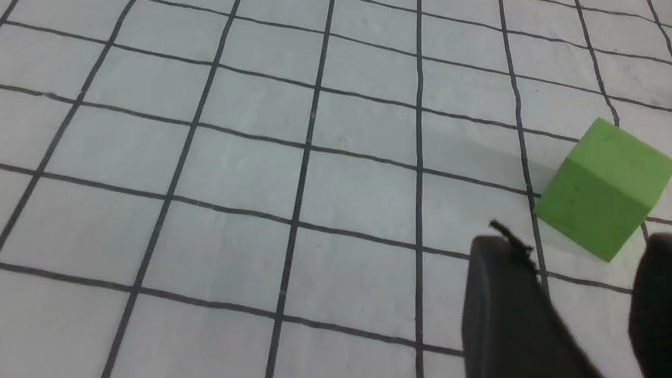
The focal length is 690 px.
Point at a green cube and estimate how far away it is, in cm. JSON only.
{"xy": [606, 195], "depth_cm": 26.3}
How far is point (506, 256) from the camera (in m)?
0.10
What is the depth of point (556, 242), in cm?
28.0
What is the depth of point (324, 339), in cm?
23.2
